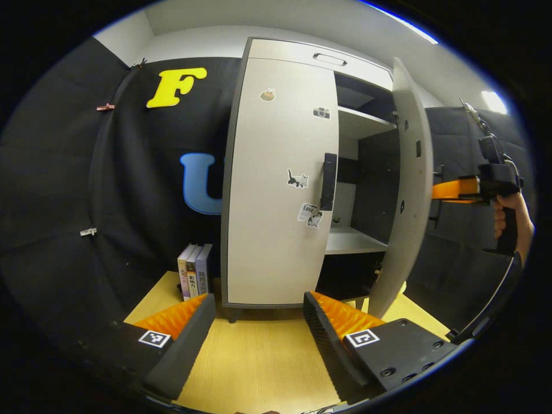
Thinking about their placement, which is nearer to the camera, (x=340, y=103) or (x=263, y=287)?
(x=263, y=287)

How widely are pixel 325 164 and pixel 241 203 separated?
0.214m

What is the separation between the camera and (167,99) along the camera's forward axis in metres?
0.638

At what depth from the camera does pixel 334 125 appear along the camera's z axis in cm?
41.1

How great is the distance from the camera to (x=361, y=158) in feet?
2.326

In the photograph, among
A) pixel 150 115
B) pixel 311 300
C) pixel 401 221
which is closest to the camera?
pixel 311 300

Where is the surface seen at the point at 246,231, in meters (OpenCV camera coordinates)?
(-0.070, 0.066, 0.428)

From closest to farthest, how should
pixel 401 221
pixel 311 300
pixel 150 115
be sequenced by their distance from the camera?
pixel 311 300, pixel 401 221, pixel 150 115

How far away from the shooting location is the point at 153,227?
740 millimetres

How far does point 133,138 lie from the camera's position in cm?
62.3

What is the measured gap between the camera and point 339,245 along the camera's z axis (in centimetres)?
51.3

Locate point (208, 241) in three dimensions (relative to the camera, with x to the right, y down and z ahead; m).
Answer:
(-0.317, 0.184, 0.813)

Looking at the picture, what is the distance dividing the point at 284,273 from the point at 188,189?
0.590 m

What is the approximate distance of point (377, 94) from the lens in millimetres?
464

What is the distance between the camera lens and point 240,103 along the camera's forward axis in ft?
1.223

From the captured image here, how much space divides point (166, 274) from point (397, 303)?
1.132m

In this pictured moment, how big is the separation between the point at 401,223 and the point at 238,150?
50.5 cm

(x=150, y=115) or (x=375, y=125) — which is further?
(x=150, y=115)

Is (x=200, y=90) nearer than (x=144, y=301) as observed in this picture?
No

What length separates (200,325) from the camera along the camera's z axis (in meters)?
0.095

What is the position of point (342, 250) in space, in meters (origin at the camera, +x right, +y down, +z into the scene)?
(0.190, 0.136, 0.479)

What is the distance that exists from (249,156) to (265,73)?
276mm

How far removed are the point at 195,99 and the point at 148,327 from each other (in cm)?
96.7
